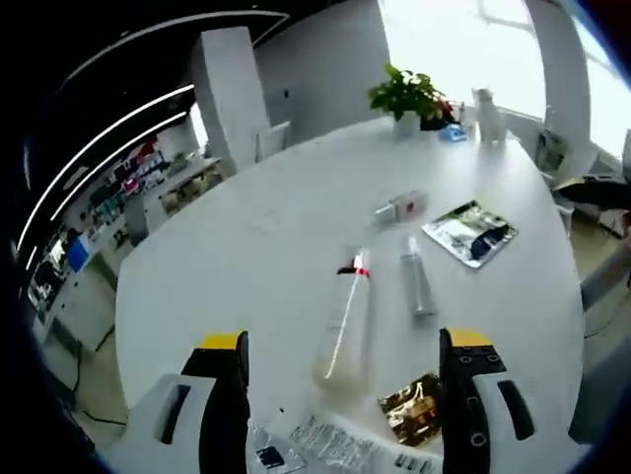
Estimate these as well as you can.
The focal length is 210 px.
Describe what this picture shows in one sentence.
A two-jawed gripper with yellow-topped tips reaches over a white table scattered with tubes and shiny packets, with a potted plant at the far end and an office behind.

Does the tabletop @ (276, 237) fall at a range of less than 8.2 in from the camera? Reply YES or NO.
NO.

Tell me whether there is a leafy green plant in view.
Yes, there is a leafy green plant.

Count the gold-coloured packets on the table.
One gold packet

